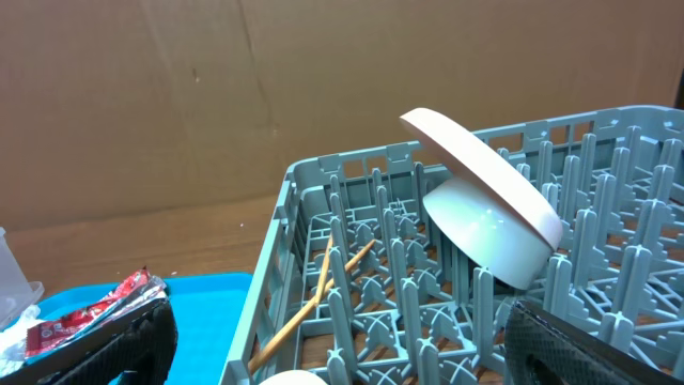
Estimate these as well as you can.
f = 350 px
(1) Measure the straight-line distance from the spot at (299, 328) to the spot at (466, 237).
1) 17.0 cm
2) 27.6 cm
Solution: 1
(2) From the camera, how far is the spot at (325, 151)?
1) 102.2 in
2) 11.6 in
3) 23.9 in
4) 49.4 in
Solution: 3
